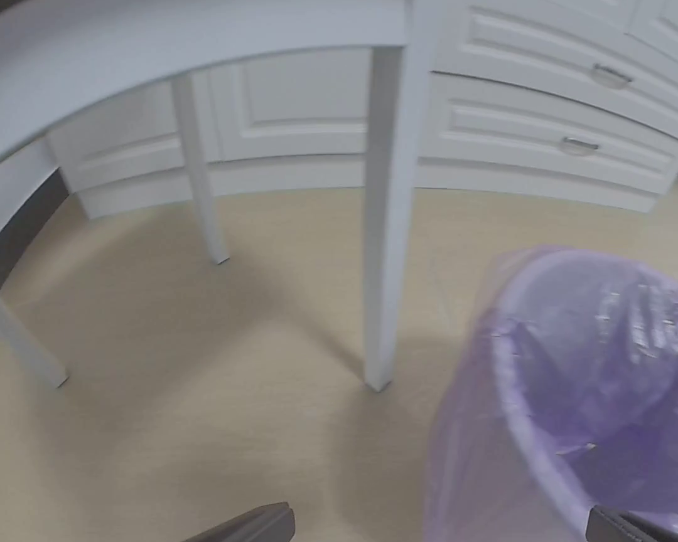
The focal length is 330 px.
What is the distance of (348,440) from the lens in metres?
0.34

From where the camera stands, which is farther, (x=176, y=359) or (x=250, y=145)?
(x=250, y=145)

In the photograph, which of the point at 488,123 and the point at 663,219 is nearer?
the point at 488,123

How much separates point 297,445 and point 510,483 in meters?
0.28

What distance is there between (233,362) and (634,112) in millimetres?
974

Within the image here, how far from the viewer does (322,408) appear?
0.37 metres

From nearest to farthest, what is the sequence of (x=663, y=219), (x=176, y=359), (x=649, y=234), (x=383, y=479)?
1. (x=383, y=479)
2. (x=176, y=359)
3. (x=649, y=234)
4. (x=663, y=219)

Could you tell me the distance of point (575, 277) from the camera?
7.18 inches

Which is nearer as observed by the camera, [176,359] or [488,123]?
[176,359]

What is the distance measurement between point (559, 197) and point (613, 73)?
1.150 ft

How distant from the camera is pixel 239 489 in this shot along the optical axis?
1.003ft

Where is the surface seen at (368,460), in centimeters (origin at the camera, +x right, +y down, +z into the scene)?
(2.4, 20.5, 31.7)

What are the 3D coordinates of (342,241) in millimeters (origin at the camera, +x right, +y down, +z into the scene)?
(6, -55, 622)

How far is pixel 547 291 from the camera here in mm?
175

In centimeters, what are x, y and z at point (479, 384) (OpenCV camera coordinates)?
(6.6, 5.4, 13.9)

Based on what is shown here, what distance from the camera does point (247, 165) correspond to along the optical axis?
736 millimetres

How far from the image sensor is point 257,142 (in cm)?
69.4

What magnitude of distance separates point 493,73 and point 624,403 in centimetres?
64.0

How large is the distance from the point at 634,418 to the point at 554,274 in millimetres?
158

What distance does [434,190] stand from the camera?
0.77 m

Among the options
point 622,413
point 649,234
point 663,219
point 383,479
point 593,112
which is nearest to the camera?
point 622,413

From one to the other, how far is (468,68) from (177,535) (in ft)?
2.75

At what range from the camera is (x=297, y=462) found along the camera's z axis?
1.060 feet
